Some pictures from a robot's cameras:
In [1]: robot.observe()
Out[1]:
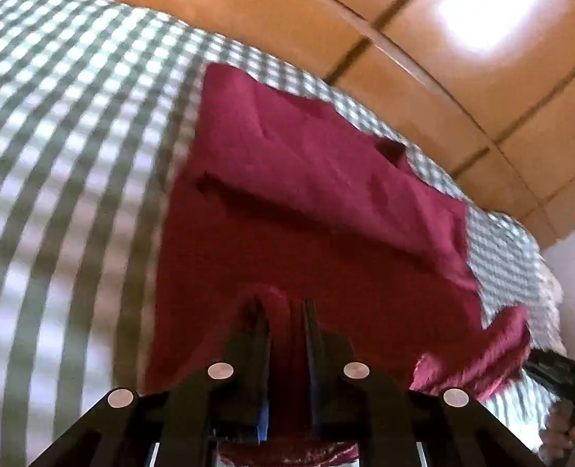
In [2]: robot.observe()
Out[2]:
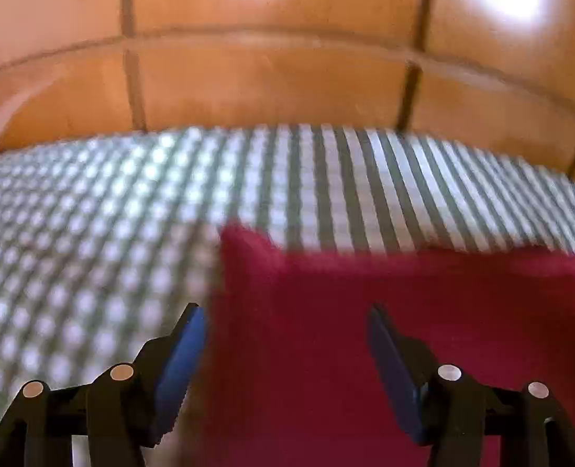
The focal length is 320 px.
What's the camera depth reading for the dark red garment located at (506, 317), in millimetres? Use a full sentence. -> Relative to the camera, the dark red garment located at (506, 317) sits at a depth of 210 mm.
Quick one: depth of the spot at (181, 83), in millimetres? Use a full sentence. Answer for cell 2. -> Measured from the camera, the spot at (181, 83) is 407 mm away.
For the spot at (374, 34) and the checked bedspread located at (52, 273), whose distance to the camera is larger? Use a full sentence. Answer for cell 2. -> Between the checked bedspread located at (52, 273) and the spot at (374, 34), the one that lies farther from the camera is the spot at (374, 34).
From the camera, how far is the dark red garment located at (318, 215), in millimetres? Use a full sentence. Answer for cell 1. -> The image puts the dark red garment located at (318, 215) at a depth of 283 mm.
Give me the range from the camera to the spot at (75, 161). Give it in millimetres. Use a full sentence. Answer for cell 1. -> Seen from the camera, the spot at (75, 161) lies at a depth of 194 mm.
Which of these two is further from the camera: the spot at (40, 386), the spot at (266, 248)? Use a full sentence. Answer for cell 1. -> Of the spot at (40, 386) and the spot at (266, 248), the more distant from the viewpoint is the spot at (266, 248).
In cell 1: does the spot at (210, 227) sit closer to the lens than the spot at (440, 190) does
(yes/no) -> Yes.
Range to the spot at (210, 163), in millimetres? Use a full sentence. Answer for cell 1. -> The spot at (210, 163) has a depth from the camera of 241 mm.
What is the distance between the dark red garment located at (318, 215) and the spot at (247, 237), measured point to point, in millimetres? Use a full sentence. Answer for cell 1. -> The segment joining the dark red garment located at (318, 215) and the spot at (247, 237) has a length of 75 mm.
